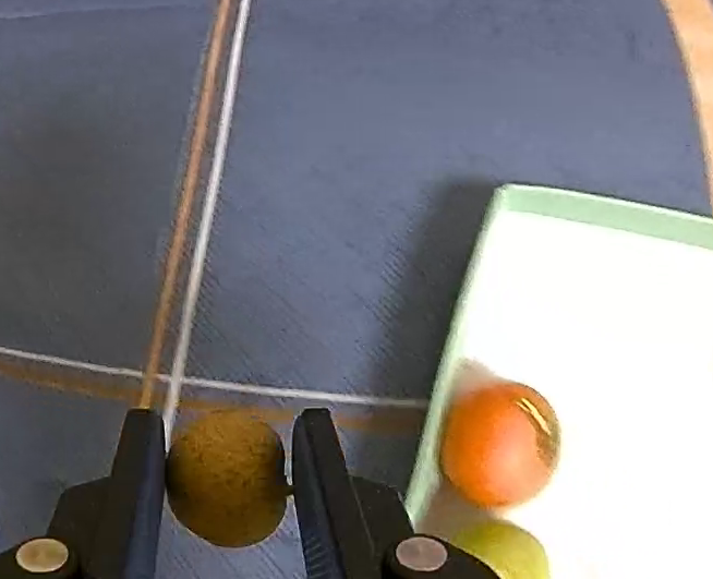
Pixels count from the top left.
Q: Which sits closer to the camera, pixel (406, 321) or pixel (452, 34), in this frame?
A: pixel (406, 321)
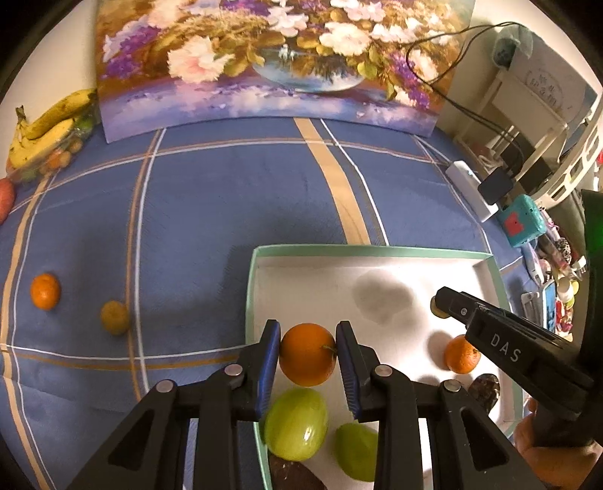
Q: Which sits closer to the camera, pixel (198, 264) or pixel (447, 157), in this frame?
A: pixel (198, 264)
